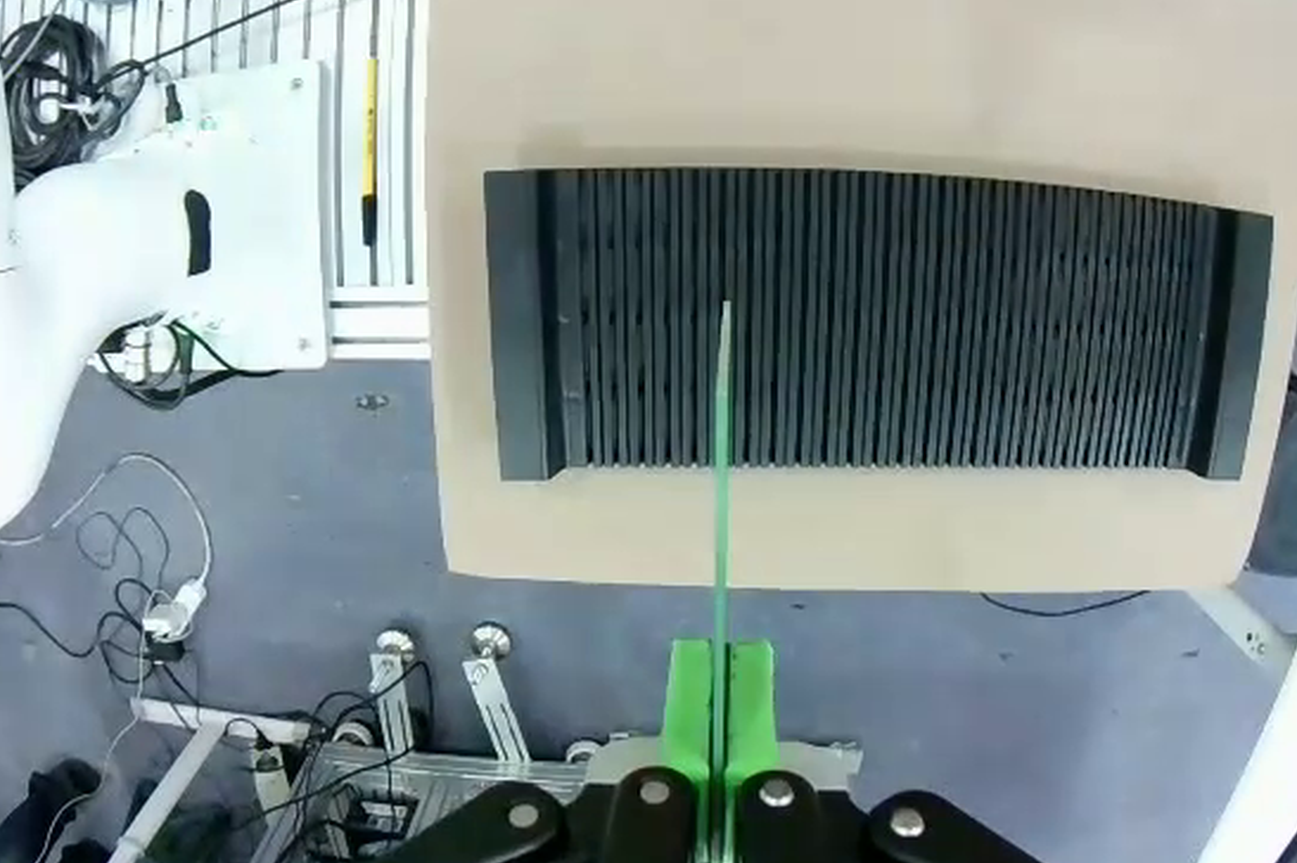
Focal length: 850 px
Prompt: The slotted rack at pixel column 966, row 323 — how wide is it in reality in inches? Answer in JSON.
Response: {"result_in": 7.0}

